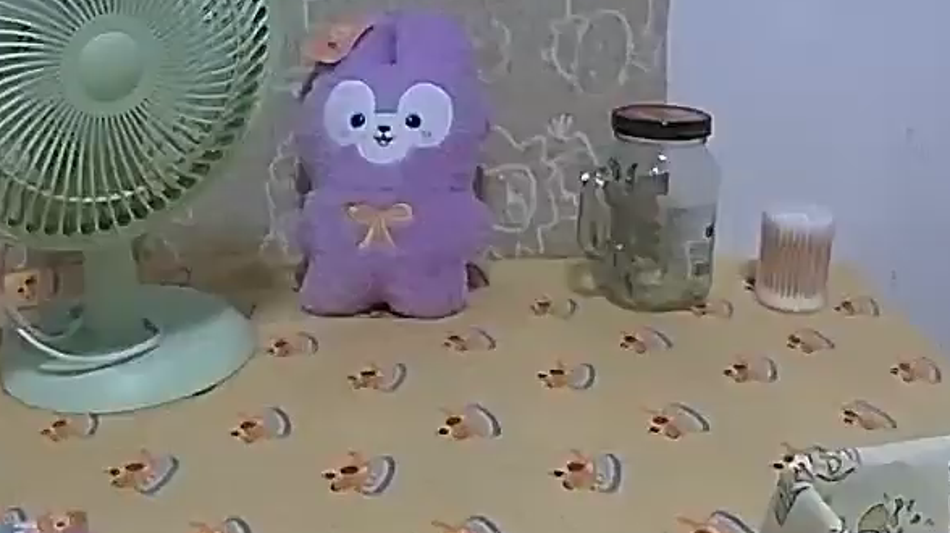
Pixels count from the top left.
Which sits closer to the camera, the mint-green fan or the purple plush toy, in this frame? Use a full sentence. In the depth comparison of the mint-green fan and the purple plush toy, the closer one is the mint-green fan.
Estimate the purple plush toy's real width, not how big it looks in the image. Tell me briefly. The purple plush toy has a width of 0.125 meters.
